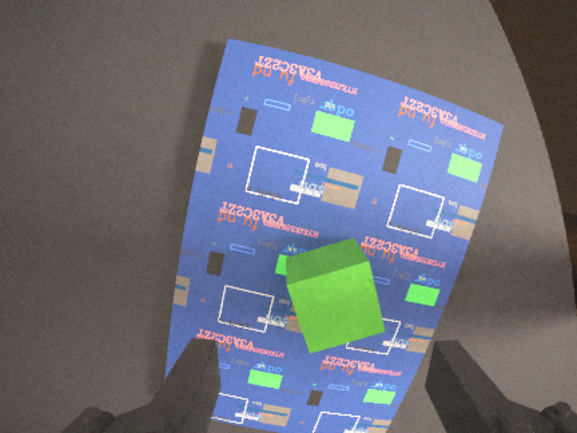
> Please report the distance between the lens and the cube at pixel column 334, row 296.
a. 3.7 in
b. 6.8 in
b
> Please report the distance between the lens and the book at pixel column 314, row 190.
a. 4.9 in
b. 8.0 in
b
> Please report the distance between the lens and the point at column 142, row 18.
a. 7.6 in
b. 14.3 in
a
